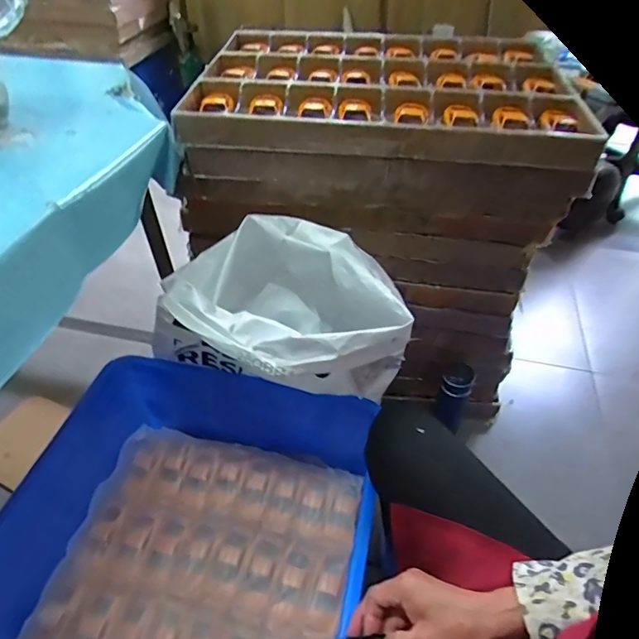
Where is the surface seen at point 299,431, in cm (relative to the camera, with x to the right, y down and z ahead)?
(-3.6, 20.2, 83.9)

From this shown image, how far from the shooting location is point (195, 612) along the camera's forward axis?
0.74m

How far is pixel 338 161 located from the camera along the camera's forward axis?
737mm

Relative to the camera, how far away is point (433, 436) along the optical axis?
0.59 meters

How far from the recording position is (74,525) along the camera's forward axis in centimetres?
79.6

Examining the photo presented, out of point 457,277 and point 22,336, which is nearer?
point 22,336

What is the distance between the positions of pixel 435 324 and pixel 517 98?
43.2 centimetres

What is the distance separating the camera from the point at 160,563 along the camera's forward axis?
773 mm

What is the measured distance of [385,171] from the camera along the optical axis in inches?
29.28

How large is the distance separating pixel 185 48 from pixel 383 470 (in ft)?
7.42

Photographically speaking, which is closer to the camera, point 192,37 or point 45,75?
point 45,75

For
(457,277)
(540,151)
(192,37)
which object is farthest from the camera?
(192,37)

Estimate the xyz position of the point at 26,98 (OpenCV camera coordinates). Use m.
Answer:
(-0.424, -0.320, 0.675)

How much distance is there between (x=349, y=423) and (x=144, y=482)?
0.42 m

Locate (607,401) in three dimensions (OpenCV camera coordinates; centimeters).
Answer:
(74.2, 21.0, 120.4)

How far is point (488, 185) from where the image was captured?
0.74 metres

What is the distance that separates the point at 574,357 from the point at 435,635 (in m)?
1.50

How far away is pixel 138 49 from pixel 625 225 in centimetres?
221.0

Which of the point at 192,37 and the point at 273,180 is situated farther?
the point at 192,37

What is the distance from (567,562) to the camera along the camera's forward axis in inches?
16.84

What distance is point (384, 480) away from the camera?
0.59 meters

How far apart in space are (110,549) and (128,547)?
30 millimetres

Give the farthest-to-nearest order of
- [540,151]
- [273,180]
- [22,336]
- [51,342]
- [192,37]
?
[192,37] > [51,342] > [273,180] > [540,151] > [22,336]
